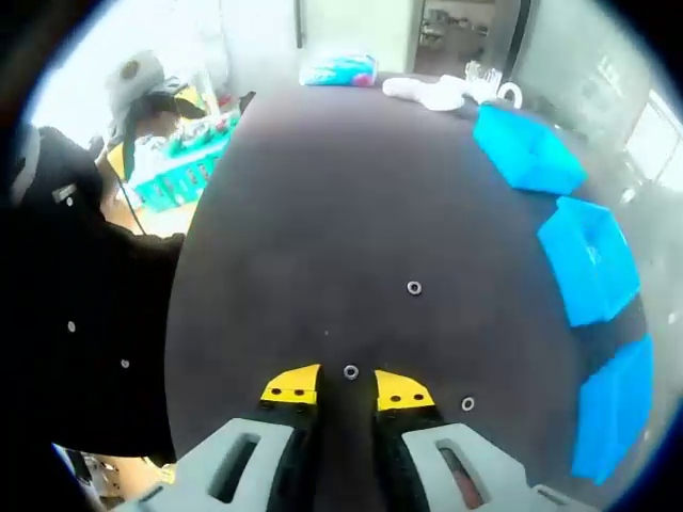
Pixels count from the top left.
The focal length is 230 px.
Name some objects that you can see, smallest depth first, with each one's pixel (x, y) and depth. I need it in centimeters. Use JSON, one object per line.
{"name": "small metal nut", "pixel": [467, 402], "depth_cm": 11.5}
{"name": "small metal nut", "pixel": [351, 372], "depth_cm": 12.7}
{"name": "small metal nut", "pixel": [413, 287], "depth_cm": 15.3}
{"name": "teal plastic basket", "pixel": [186, 173], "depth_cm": 94.9}

